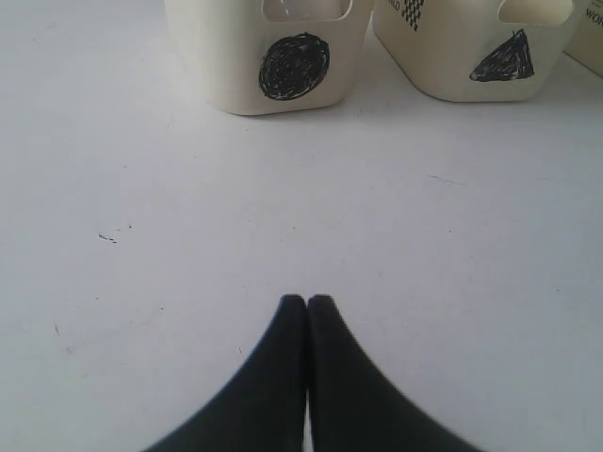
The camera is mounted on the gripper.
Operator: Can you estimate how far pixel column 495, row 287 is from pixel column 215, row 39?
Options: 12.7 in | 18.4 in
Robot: 12.7 in
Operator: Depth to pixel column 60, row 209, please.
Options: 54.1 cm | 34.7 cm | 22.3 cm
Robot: 34.7 cm
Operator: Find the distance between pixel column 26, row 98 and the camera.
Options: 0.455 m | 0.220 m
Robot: 0.455 m
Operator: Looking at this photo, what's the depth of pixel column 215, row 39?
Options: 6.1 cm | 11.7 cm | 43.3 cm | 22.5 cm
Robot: 43.3 cm
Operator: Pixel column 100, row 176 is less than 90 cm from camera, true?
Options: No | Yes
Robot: Yes
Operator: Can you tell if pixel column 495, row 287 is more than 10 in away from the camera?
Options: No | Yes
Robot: Yes
